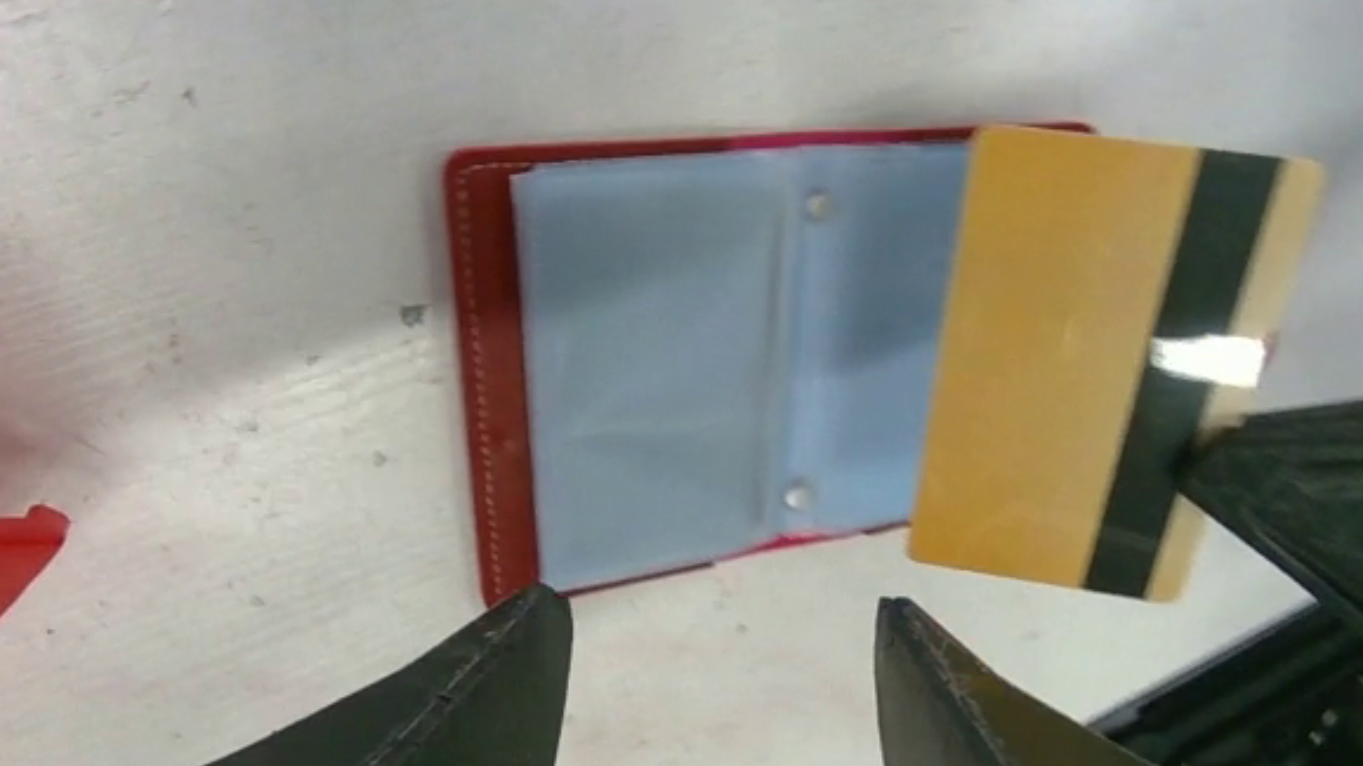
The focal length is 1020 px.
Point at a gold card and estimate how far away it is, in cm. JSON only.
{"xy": [1128, 239], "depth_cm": 17.1}
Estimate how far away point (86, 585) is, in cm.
19.6
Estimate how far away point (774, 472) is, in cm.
25.0
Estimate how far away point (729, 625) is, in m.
0.275
